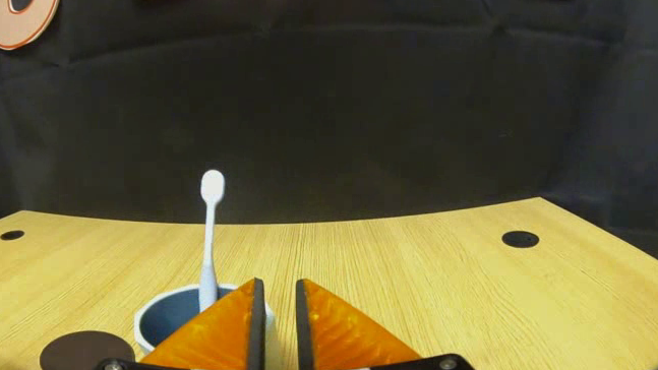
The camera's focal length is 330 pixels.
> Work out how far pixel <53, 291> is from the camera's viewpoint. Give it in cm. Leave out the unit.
25.8
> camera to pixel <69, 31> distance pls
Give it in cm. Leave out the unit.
31.9
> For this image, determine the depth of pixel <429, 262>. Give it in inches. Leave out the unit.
14.5
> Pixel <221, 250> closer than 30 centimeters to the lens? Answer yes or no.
No
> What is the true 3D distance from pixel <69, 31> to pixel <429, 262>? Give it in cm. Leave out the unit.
61.8
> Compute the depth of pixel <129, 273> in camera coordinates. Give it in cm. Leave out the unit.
32.7
